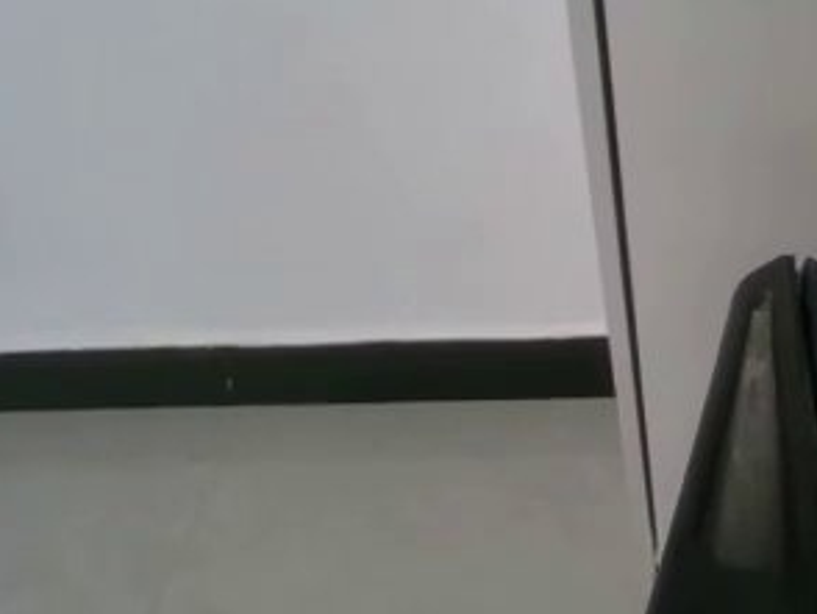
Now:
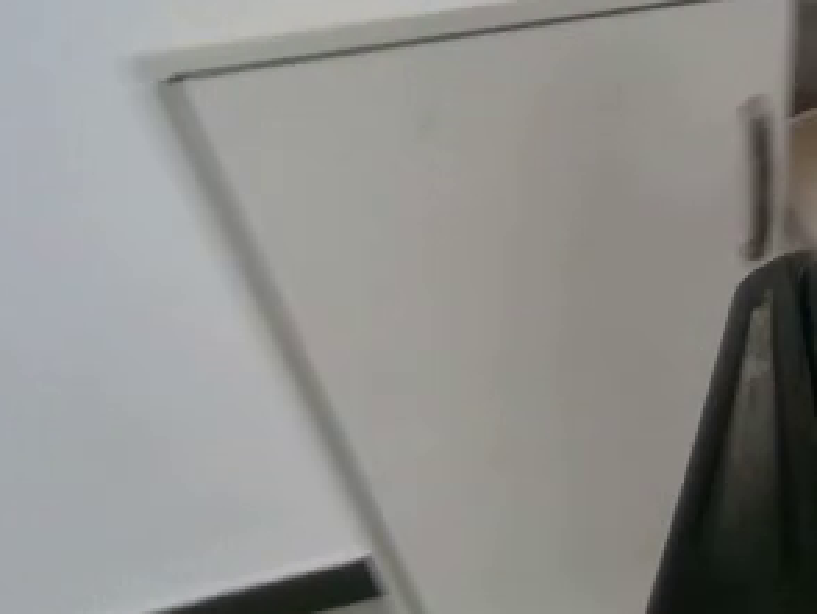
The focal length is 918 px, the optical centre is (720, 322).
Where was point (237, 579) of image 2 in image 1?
[404, 330]
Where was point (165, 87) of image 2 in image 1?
out of view
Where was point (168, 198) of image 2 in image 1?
out of view
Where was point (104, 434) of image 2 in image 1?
[289, 75]
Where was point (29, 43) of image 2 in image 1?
out of view
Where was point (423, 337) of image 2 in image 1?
out of view
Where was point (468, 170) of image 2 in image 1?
out of view
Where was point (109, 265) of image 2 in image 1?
out of view
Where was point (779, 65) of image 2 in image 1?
out of view
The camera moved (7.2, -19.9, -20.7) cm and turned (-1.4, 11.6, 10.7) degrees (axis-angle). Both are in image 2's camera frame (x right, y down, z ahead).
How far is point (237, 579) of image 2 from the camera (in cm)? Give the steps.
Same point in image 1: (404, 330)
Lens distortion: small
Without the rotation = (404, 330) rotated by (1.4, -11.6, -10.7) degrees = (184, 390)
Shift in y = 390 − 579 = -189 px
Pixels from centre = 390 − 322 = 68 px
Depth = (focal length × move down − pixels from centre × move ahead) / shift = (918 × (-19.9) − 68 × (-20.7)) / (-189) = (-18268.2 − (-1407.6)) / (-189) = -16860.6 / (-189) = 89.2 cm
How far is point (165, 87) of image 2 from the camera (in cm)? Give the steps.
Same point in image 1: out of view, so can't triangulate
Depth by eye ≈ 30.6 cm
